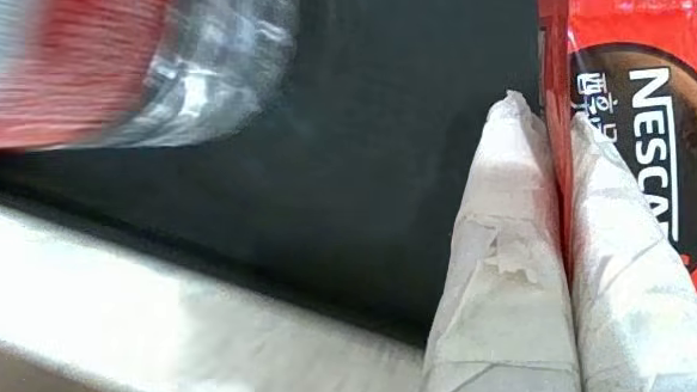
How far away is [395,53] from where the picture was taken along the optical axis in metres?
0.177

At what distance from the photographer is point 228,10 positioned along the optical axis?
15.9 cm

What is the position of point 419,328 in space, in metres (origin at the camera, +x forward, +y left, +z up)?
(0.185, -0.017, -0.031)

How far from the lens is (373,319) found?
0.186 metres

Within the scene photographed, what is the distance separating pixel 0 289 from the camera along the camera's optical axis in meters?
0.225

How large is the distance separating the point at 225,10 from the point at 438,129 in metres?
0.052

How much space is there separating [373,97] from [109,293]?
0.088m

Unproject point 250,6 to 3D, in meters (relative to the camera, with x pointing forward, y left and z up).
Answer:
(0.167, 0.020, 0.039)

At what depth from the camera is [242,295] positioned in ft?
0.657

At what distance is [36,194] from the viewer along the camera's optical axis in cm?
21.8

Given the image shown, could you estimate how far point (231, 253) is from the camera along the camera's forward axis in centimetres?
20.0

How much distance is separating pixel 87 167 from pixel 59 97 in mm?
80

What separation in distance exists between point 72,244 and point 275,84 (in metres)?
0.072

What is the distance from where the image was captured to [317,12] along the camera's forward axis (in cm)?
18.3

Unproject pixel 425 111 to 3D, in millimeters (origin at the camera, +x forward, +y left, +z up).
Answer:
(176, -18, 19)

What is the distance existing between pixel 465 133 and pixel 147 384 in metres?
0.107

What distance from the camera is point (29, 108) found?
0.129 m

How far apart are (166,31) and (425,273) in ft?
0.255
